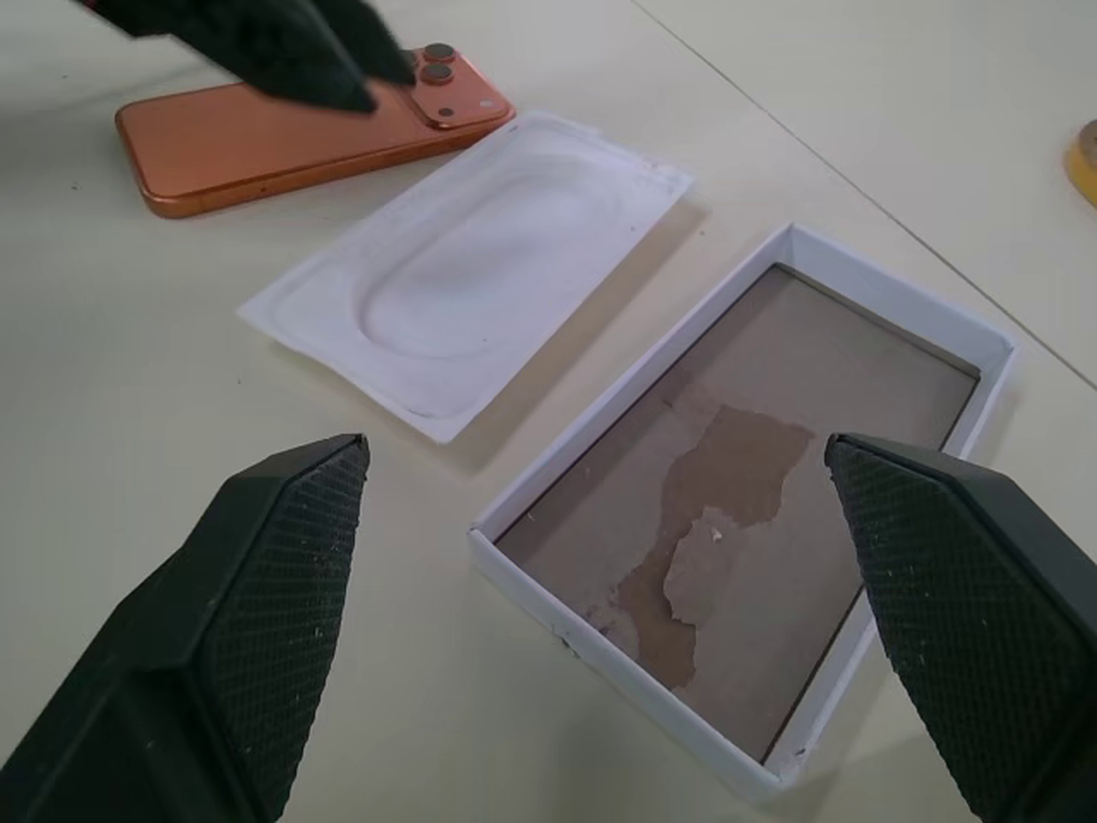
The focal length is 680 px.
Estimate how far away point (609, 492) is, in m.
0.214
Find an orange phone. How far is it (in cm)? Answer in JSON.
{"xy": [180, 167], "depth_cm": 26.3}
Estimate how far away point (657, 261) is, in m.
0.277
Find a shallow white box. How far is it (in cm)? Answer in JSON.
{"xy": [947, 326], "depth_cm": 25.8}
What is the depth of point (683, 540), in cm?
20.7
